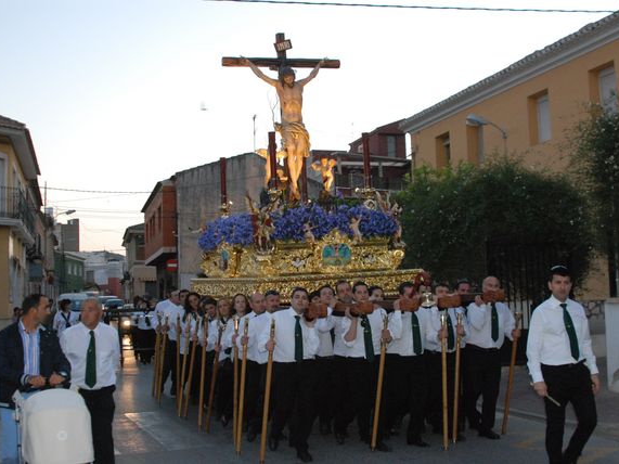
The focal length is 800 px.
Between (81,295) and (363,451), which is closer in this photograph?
(363,451)

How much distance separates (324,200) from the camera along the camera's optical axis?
38.6ft

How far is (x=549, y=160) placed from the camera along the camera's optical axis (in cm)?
2233

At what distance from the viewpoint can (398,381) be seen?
8.56 metres

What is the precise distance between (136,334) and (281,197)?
32.4ft

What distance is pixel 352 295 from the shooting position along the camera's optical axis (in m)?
8.65

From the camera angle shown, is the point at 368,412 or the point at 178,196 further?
the point at 178,196

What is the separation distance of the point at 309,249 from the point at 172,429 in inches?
114

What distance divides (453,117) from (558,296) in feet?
70.3

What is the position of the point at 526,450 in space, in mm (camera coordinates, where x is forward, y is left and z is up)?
(8148, -2189, -2205)

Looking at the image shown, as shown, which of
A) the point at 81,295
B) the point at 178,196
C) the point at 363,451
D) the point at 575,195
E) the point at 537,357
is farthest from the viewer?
the point at 178,196

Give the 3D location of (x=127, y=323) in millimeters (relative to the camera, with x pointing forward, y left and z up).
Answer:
(22730, 5156, -2593)

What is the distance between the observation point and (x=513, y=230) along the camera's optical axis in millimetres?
16496

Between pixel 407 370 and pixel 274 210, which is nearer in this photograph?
pixel 407 370

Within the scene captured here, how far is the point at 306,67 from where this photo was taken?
12.2m

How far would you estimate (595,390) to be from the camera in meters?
6.48

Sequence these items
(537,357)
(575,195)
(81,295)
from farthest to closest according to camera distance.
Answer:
1. (81,295)
2. (575,195)
3. (537,357)

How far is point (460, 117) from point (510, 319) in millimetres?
18615

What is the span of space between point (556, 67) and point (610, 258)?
1158cm

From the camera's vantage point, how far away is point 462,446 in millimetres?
8399

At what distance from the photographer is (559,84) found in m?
22.1

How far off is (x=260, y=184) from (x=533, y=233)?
21.2m

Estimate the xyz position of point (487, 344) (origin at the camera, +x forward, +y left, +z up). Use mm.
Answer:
(8848, -1950, -1231)
